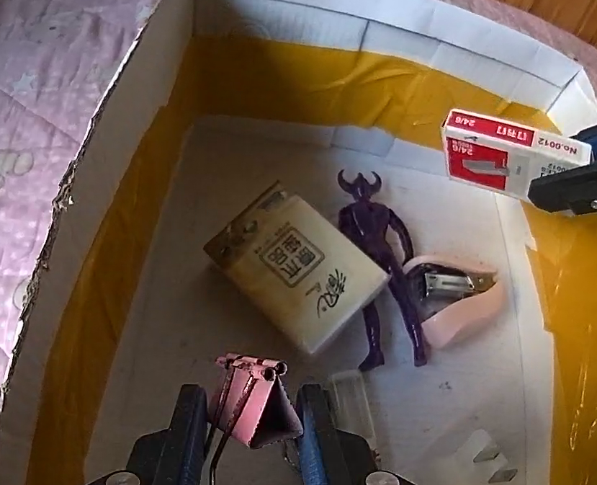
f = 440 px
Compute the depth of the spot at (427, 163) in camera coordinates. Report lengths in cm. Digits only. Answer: 28.7
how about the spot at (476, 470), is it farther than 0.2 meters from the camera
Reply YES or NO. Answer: NO
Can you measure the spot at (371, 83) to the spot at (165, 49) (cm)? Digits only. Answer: 12.1
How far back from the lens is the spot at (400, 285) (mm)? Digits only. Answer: 231
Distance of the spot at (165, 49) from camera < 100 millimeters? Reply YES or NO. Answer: NO
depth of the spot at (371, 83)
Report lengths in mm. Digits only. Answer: 240
